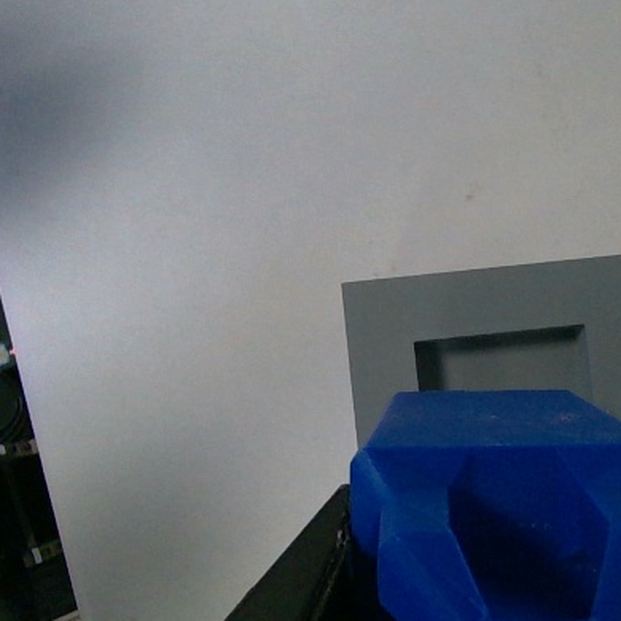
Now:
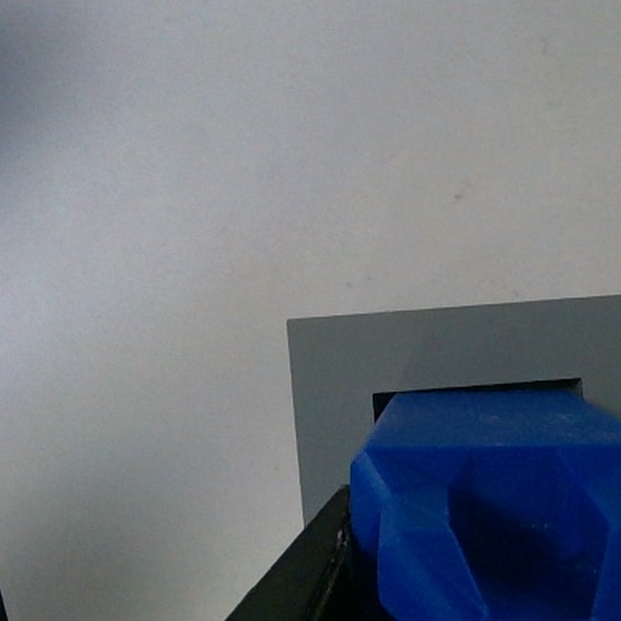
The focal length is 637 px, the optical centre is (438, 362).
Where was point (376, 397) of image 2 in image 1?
[417, 346]
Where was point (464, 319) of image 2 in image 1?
[487, 277]
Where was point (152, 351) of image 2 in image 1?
[203, 338]
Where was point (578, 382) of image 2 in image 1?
[582, 331]
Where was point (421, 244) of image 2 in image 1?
[438, 238]
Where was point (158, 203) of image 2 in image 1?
[208, 209]
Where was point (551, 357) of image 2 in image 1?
[560, 306]
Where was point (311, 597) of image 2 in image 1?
on the gripper
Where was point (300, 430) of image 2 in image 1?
[354, 374]
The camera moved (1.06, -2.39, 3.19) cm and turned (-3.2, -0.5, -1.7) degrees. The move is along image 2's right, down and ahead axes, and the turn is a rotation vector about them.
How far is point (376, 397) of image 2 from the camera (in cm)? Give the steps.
Match in image 1: (417, 346)
Lens distortion: small
Corrected for the turn = (417, 346) rotated by (3.2, 0.5, 1.7) degrees = (424, 310)
Disparity in y = 310 − 397 = -87 px
Pixels from centre = 310 − 362 = -52 px
Depth = (focal length × move down − pixels from centre × move ahead) / disparity = (637 × (-2.39) − (-52) × 3.19) / (-87) = (-1522.43 − (-165.88)) / (-87) = -1356.55 / (-87) = 15.6 cm
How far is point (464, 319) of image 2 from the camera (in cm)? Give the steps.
Match in image 1: (487, 277)
Lens distortion: small
Corrected for the turn = (487, 277) rotated by (3.2, 0.5, 1.7) degrees = (496, 242)
Disparity in y = 242 − 319 = -77 px
Pixels from centre = 242 − 362 = -120 px
Depth = (focal length × move down − pixels from centre × move ahead) / disparity = (637 × (-2.39) − (-120) × 3.19) / (-77) = (-1522.43 − (-382.8)) / (-77) = -1139.63 / (-77) = 14.8 cm
